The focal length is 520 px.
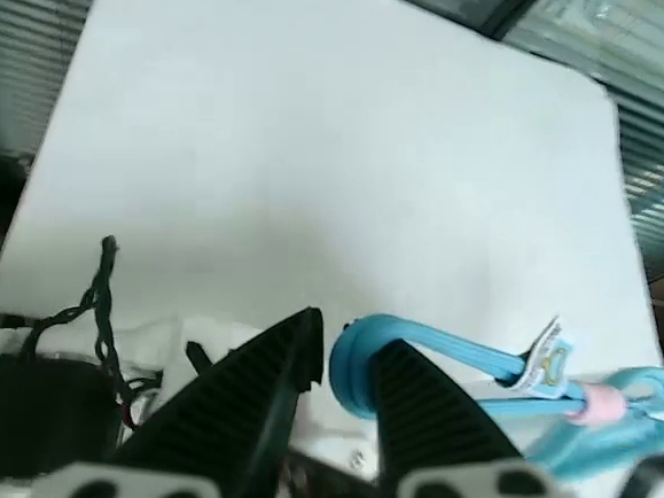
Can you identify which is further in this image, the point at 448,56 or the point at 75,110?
the point at 448,56

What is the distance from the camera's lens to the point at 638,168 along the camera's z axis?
34.42 inches

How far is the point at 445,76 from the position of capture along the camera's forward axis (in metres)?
0.620

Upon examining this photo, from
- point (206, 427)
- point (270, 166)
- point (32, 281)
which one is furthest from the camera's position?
point (270, 166)

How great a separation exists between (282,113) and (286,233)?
12.6 cm

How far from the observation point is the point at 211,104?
46.4 cm

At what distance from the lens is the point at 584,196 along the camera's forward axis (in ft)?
2.116

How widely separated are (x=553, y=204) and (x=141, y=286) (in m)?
0.474

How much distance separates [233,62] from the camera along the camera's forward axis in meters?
0.492

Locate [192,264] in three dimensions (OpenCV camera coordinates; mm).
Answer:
(-106, 12, 398)

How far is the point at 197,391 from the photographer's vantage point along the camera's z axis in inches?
4.02

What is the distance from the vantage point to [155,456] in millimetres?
86

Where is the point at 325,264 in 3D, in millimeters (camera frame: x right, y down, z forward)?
(-6, 13, 449)

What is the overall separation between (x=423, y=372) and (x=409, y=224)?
400 millimetres

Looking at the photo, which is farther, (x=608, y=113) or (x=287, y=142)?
(x=608, y=113)

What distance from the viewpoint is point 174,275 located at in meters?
0.388

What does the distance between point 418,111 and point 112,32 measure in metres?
0.309
